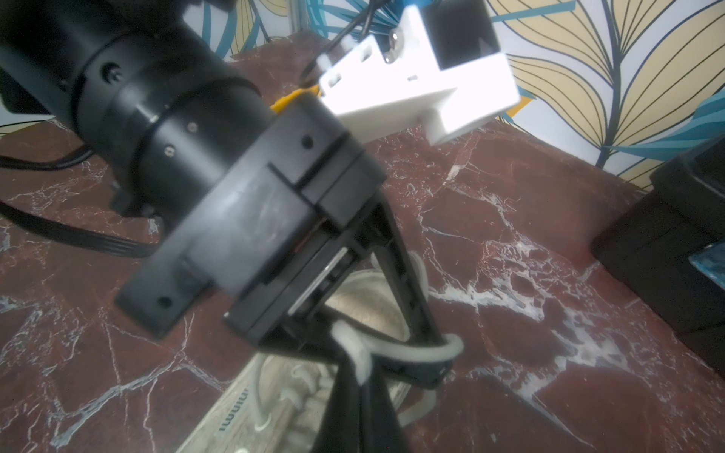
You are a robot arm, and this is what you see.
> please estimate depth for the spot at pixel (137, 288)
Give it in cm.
5.4 centimeters.
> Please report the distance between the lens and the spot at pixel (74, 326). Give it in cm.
21.0 centimeters.
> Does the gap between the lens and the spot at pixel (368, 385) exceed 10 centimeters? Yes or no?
No.
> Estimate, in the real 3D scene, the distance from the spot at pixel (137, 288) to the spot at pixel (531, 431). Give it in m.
0.259 meters.
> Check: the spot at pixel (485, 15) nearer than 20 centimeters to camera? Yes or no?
Yes.
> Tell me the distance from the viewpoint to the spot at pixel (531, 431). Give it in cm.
18.9 centimeters.
